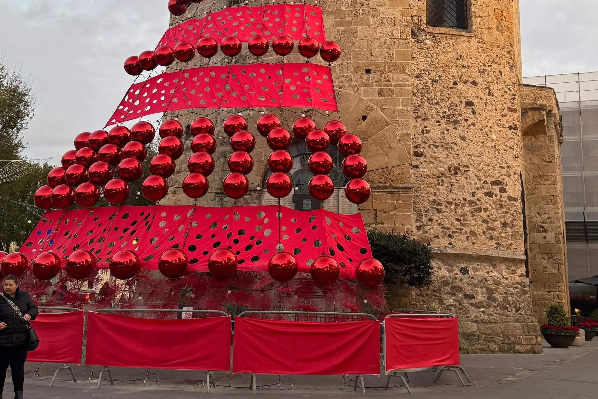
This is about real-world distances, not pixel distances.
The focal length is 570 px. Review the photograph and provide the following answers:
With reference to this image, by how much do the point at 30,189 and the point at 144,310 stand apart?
684 inches

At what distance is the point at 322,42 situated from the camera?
36.1ft

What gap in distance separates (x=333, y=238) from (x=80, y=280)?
3.67 meters

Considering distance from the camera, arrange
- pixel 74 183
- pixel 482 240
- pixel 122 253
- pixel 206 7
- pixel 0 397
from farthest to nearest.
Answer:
pixel 206 7 → pixel 482 240 → pixel 74 183 → pixel 122 253 → pixel 0 397

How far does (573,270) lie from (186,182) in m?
21.9

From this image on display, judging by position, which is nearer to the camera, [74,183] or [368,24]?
[74,183]

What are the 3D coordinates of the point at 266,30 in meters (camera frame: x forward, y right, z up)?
(10.98, -0.62, 3.24)

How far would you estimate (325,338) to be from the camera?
6.68 metres

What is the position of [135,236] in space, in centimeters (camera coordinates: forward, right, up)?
(849, -243, -55)

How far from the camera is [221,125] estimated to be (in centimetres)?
1280

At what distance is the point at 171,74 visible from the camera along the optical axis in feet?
33.3

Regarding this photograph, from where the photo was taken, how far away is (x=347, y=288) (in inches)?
310

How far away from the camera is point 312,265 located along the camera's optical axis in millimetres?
7512

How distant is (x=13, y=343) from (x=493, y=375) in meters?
6.42

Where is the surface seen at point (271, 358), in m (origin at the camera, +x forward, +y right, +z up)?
(6.62, -0.31, -1.84)

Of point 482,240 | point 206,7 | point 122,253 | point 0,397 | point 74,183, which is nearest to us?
point 0,397

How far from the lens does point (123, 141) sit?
9.41 meters

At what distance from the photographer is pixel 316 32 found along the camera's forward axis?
11.1 metres

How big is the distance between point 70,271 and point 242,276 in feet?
7.61

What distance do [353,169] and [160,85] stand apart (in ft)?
13.0

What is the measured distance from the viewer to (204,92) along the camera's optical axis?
9.94 metres

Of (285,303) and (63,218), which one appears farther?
(63,218)

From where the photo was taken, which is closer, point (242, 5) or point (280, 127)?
point (280, 127)
